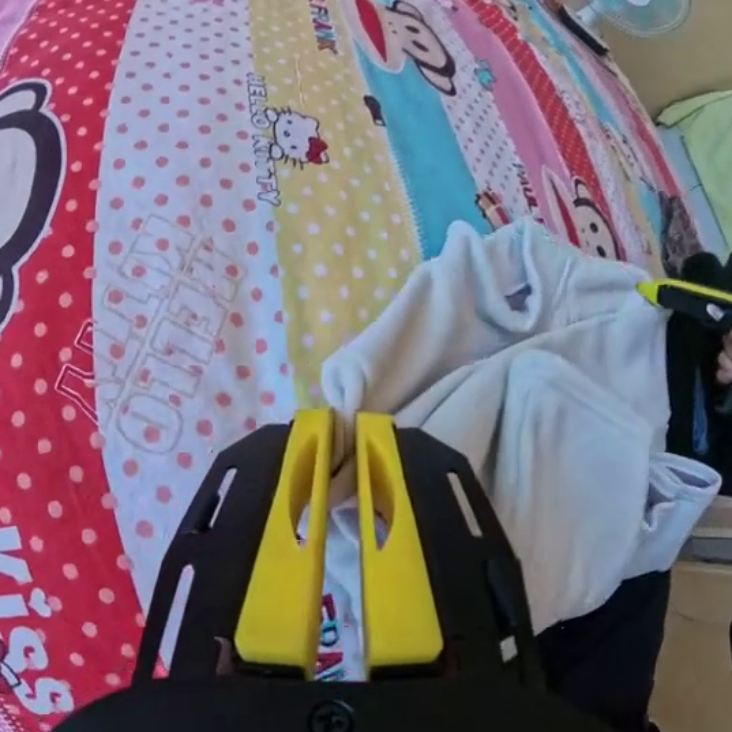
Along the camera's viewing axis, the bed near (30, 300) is 19.9 cm out.
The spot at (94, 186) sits 23.4 cm from the camera.
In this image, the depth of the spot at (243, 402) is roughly 24.7 cm.
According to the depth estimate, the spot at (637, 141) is 95.2 cm from the camera.
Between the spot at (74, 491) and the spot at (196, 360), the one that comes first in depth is the spot at (74, 491).
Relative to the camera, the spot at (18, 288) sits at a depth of 19.6 cm.
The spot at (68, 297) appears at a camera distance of 21.1 cm.
